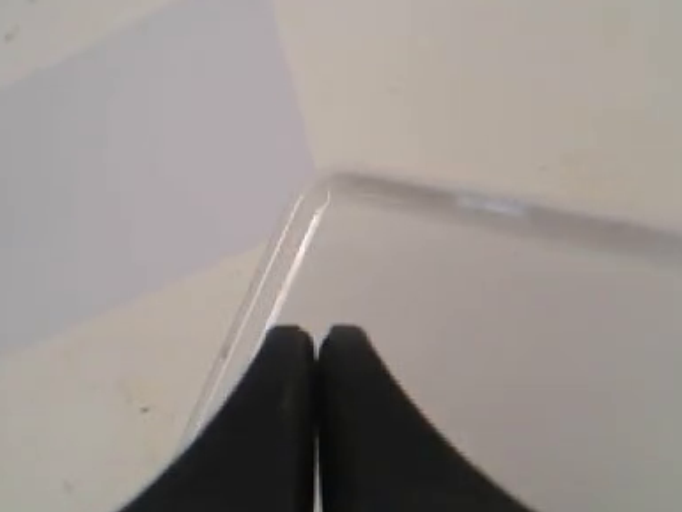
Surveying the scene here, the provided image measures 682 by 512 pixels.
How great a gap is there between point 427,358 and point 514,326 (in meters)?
0.04

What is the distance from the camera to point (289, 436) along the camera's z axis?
8.7cm

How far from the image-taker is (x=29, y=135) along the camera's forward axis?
54.2 cm

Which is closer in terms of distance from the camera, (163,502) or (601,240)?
(163,502)

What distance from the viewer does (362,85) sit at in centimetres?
46.1

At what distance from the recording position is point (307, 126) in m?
0.46

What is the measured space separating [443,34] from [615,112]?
4.05 inches

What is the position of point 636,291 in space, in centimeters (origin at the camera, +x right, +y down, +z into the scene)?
(11.9, 1.4, 36.1)

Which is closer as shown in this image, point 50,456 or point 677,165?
point 677,165

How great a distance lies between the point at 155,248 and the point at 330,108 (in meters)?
0.12

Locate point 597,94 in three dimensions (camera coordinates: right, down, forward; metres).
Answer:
(0.119, -0.075, 0.407)

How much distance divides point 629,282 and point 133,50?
0.34 metres

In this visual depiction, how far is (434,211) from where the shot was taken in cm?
40.9

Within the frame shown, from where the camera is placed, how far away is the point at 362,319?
15.77 inches

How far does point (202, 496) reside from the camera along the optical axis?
0.07 metres

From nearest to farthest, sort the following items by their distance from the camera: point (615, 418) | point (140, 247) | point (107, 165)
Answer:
1. point (615, 418)
2. point (140, 247)
3. point (107, 165)

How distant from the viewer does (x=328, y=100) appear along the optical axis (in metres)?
0.46

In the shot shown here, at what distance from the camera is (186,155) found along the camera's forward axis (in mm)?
485

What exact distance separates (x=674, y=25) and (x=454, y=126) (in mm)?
109

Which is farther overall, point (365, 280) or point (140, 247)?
point (140, 247)

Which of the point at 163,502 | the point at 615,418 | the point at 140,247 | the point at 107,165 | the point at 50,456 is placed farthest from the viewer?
the point at 107,165

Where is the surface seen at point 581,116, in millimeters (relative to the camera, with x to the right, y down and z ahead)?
(111, -65, 405)

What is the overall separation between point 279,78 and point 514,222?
16.8cm
